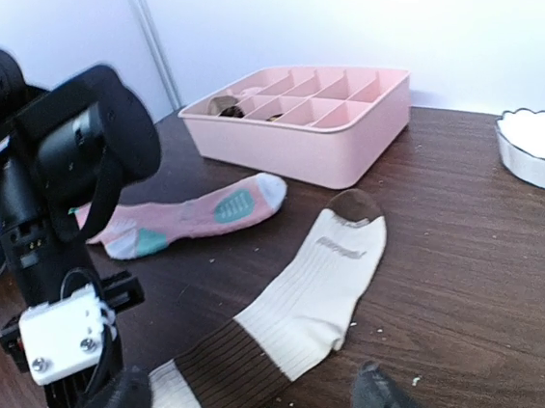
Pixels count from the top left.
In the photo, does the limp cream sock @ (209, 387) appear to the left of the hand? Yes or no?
Yes
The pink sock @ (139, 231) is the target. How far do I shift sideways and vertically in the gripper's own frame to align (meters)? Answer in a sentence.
The sideways and vertical offset from the gripper's axis to the pink sock @ (139, 231) is 0.135 m left and 0.097 m down.
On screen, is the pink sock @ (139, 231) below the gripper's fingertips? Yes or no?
No.
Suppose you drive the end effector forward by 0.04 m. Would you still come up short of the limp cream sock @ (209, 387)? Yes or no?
Yes
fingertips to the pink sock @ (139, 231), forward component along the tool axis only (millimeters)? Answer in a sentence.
Along where the gripper points, the separation between its tips and the pink sock @ (139, 231) is 284 mm.
